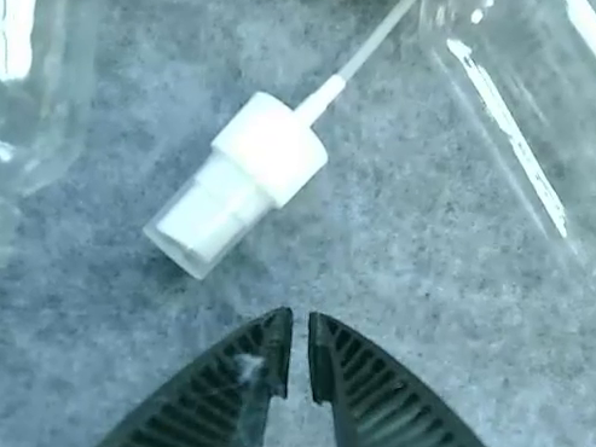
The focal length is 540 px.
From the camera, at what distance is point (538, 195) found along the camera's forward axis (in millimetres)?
142

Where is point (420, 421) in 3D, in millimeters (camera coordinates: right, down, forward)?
(20, 33, 89)

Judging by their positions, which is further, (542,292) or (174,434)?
(542,292)

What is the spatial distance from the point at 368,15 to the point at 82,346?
0.105 meters

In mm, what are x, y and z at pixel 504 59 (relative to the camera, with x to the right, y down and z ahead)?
(56, -44, 145)

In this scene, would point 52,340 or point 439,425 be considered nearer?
point 439,425

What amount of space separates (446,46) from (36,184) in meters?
0.106

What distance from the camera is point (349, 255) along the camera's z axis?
13.4cm

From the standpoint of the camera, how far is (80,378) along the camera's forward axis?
0.122 meters

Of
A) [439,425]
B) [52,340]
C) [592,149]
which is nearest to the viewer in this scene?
[439,425]

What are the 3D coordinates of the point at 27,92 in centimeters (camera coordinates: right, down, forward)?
(-6.1, -3.0, 12.8)

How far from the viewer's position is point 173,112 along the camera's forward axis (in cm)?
13.2

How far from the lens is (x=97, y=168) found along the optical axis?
12.8 cm

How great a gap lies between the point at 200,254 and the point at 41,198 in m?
0.039

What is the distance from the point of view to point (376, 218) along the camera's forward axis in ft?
0.444

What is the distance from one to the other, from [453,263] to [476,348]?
0.022 metres

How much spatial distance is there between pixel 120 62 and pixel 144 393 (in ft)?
0.251

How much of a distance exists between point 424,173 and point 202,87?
0.059 m

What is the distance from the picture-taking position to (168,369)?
12.5 centimetres

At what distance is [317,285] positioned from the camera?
0.432 feet

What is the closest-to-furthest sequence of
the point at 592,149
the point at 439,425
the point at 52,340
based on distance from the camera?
the point at 439,425, the point at 52,340, the point at 592,149

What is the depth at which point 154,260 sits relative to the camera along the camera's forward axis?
12.7 cm

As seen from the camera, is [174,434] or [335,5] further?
[335,5]
